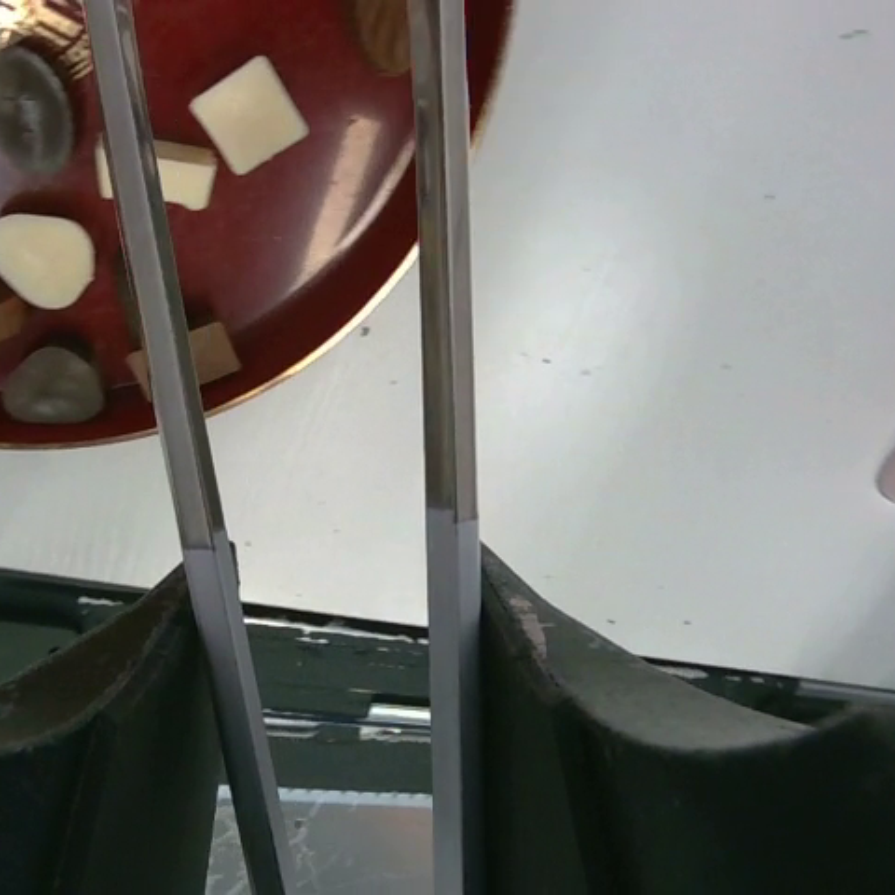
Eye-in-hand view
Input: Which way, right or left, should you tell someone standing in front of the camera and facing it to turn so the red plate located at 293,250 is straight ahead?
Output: Right
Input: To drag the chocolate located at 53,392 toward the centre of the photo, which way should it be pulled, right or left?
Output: Right
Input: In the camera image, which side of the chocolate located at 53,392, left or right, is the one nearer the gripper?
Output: Right
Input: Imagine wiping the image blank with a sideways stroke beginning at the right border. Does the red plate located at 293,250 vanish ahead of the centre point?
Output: No
